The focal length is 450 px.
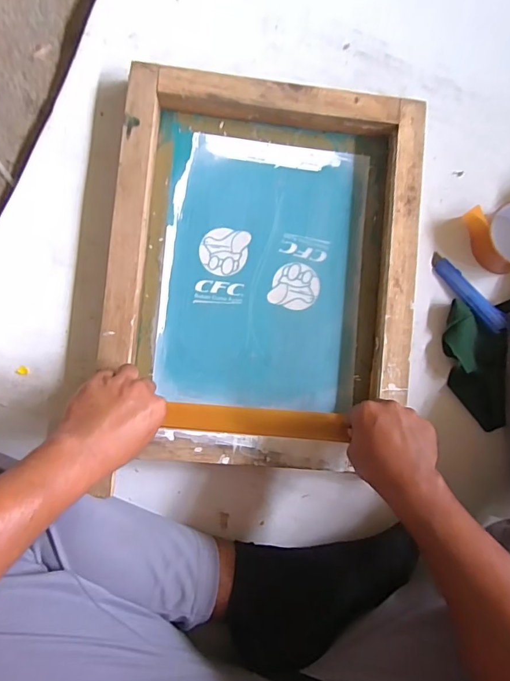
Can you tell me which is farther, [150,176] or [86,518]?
[150,176]

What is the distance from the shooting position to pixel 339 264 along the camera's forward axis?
1.930ft

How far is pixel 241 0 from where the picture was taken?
0.605m

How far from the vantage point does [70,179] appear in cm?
58.5

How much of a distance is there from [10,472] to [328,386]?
1.182 ft

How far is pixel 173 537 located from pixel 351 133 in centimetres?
54.7

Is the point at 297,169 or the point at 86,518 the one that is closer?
the point at 86,518

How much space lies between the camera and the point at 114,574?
46.3 cm

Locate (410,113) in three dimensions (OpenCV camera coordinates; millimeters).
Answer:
(197, -286, 558)

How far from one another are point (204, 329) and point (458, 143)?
433mm

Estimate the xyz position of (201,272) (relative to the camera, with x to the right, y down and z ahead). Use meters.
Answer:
(-0.068, -0.088, 0.584)

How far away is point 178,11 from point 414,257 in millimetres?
445

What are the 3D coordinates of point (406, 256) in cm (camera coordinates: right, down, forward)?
(19.1, -10.5, 55.2)

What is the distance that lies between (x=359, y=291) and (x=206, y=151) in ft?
0.893

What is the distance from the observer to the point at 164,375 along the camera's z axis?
1.877ft

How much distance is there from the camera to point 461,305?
1.891ft

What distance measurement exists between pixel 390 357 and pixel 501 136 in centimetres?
35.4

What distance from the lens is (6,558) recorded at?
35.1cm

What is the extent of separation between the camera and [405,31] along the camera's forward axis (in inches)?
24.04

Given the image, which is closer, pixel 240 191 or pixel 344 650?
pixel 344 650

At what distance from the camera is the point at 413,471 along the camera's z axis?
1.404 feet
